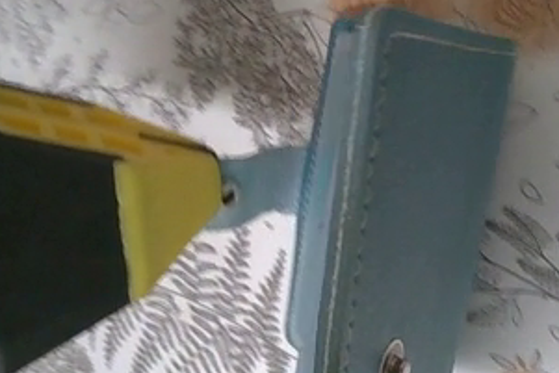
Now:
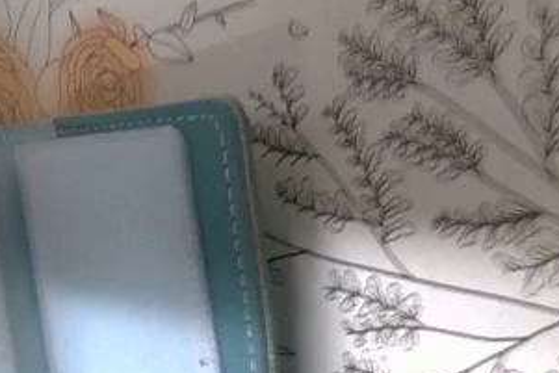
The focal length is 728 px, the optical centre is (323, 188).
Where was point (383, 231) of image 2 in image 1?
out of view
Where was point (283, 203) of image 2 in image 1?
out of view
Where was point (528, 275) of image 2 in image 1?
out of view
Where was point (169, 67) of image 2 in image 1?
out of view
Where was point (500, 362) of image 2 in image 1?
out of view
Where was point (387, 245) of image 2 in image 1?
out of view
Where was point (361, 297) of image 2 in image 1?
out of view
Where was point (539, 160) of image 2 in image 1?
out of view
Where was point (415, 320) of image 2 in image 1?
out of view
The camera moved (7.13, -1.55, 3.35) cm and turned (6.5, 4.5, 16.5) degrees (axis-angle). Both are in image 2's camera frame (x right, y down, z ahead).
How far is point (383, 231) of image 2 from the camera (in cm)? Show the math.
Match in image 1: out of view, so can't triangulate
Depth ~ 12.4 cm
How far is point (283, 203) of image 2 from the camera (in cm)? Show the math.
Match in image 1: out of view, so can't triangulate
Depth ~ 13.4 cm
